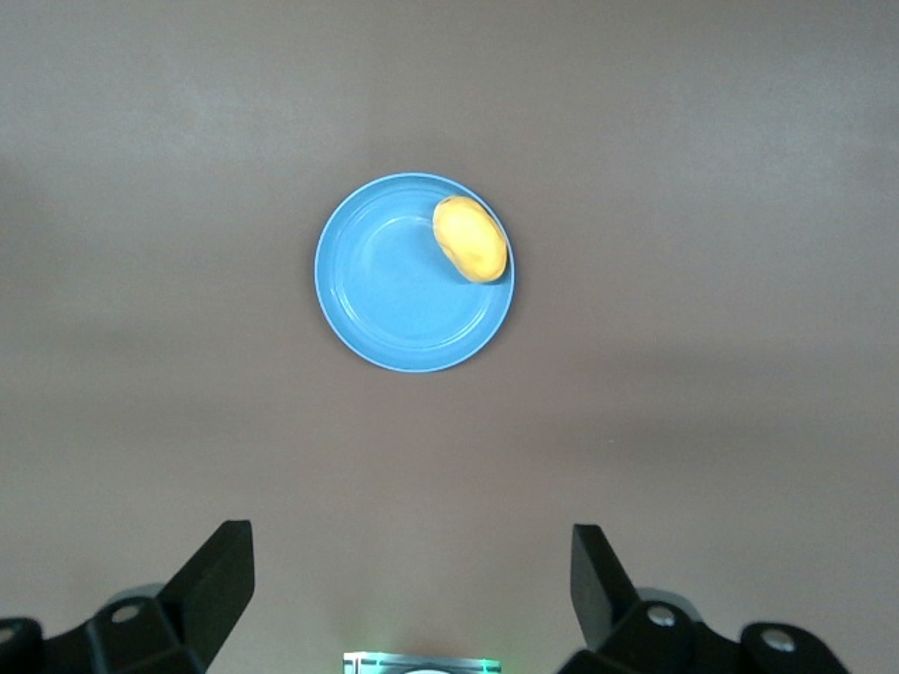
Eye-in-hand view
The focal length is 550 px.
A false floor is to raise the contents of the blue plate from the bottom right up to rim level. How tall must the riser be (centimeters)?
Around 1.7 cm.

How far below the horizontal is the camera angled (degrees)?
Around 78 degrees.

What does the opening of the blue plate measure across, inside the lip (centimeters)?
Around 18.3 cm.

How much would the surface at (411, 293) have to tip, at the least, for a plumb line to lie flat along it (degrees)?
Around 88 degrees.

